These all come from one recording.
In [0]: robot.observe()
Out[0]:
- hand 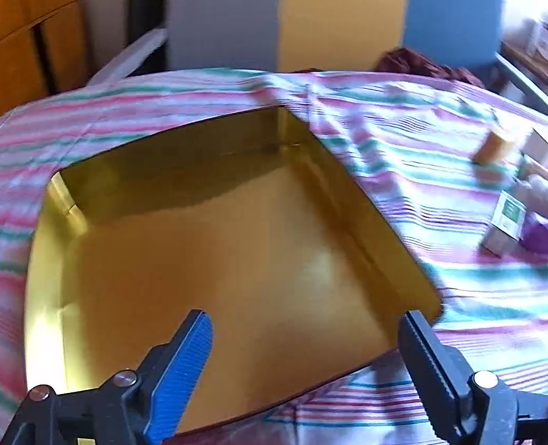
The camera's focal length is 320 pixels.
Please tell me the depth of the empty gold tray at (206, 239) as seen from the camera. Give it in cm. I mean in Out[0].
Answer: about 28.2 centimetres
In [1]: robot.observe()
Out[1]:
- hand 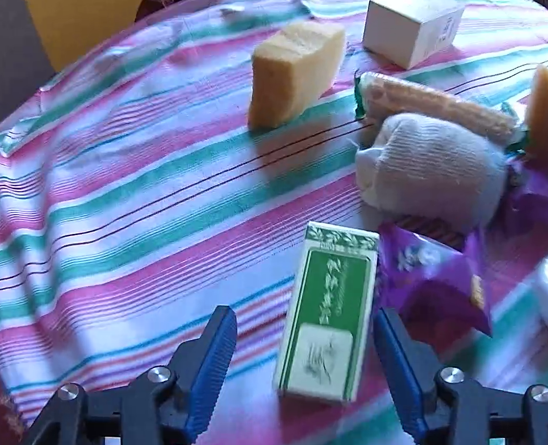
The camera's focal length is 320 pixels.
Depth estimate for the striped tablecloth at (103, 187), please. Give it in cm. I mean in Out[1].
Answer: about 19.0 centimetres
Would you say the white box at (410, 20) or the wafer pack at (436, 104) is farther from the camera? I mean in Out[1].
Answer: the white box
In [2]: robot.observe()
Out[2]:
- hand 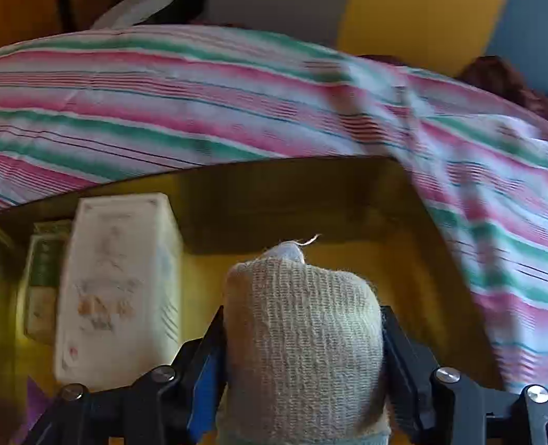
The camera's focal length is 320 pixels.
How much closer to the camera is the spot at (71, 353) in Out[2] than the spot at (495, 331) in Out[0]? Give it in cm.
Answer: 9.6 centimetres
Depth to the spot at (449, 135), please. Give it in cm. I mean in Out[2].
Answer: about 28.3 centimetres
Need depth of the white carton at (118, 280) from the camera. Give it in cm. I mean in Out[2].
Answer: about 13.0 centimetres
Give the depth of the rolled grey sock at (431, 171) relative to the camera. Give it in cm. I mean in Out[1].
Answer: about 13.6 centimetres
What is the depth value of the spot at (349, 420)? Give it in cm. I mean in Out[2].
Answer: about 8.0 centimetres
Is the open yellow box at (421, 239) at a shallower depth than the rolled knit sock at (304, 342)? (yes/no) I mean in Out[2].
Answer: no
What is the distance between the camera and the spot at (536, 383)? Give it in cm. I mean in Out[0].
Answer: about 17.1 centimetres
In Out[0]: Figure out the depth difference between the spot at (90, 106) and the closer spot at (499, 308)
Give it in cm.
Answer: about 25.3 centimetres
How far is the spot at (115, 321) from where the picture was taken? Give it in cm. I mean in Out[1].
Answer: about 14.3 centimetres
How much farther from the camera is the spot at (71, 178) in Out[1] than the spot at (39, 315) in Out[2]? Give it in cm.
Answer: 6.2 centimetres
